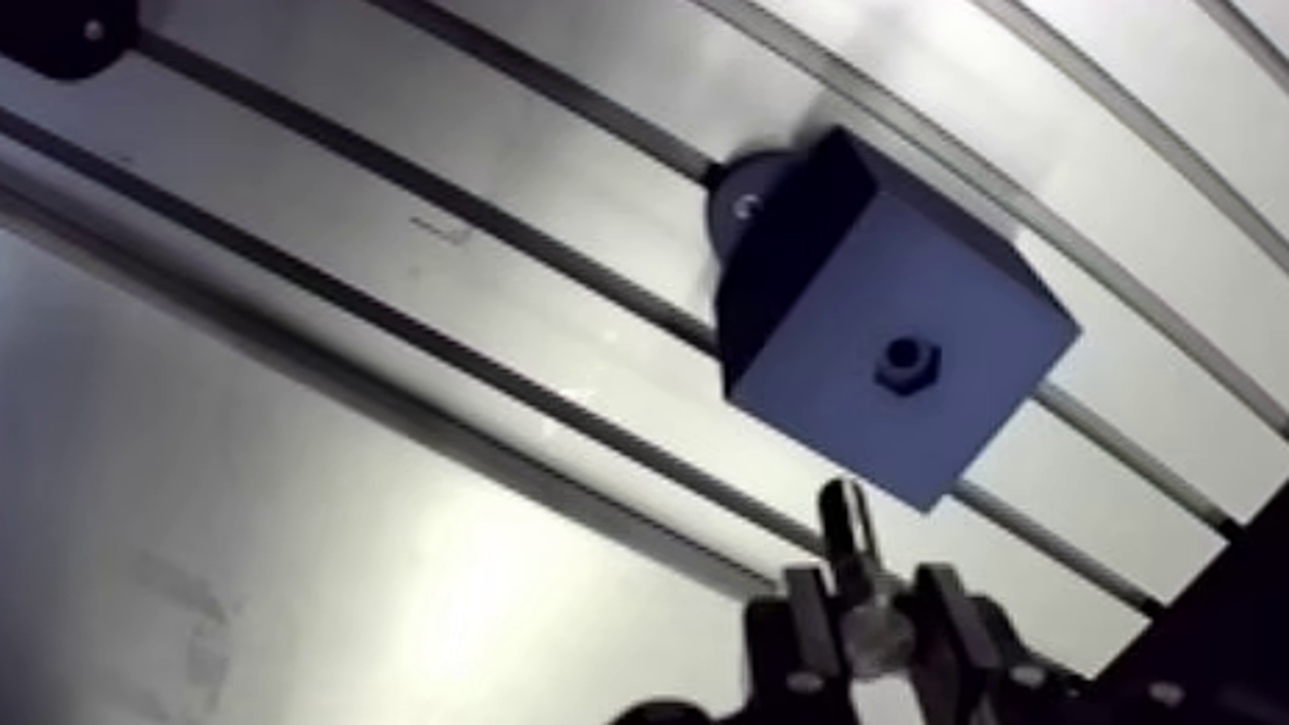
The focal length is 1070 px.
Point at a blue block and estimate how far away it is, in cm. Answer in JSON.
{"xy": [898, 329], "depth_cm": 28.4}
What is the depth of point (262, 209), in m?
0.33
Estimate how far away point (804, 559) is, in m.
0.42
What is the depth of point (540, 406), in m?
0.38
